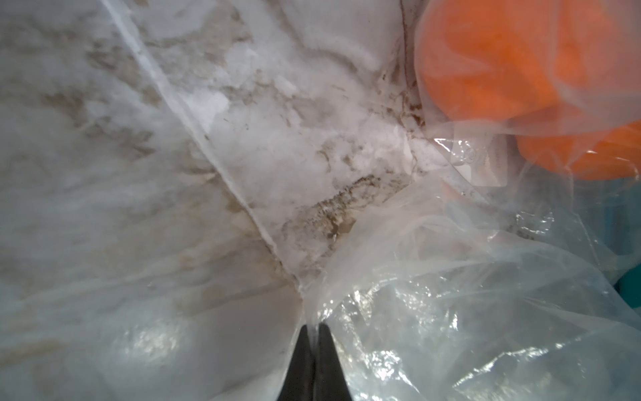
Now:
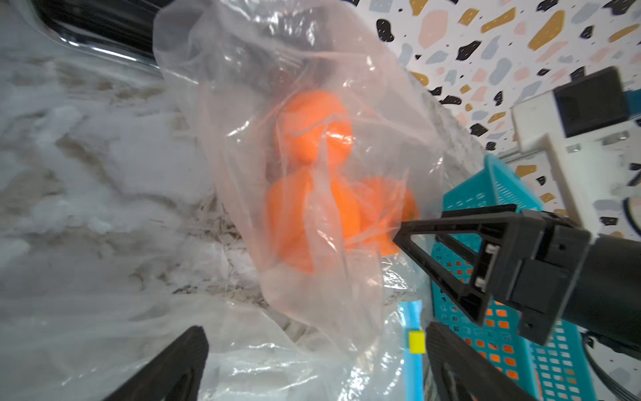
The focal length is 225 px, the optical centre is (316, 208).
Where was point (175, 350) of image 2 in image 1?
on the gripper
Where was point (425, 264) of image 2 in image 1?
moved
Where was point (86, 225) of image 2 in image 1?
[273, 83]
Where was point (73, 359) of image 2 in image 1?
[274, 232]
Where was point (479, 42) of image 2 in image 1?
out of view
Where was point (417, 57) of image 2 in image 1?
out of view
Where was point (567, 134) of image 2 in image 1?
moved
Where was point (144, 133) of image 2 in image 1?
out of view
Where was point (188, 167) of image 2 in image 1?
[368, 17]
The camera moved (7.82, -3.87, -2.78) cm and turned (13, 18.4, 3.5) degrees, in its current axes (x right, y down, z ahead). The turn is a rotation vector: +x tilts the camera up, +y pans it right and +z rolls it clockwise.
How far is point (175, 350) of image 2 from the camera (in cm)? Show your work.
Match in image 1: it moves with the camera, so can't triangulate
Depth ≈ 7.9 cm
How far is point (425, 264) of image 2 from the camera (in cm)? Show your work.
Match in image 1: it moved, so can't triangulate
Depth ≈ 16.9 cm
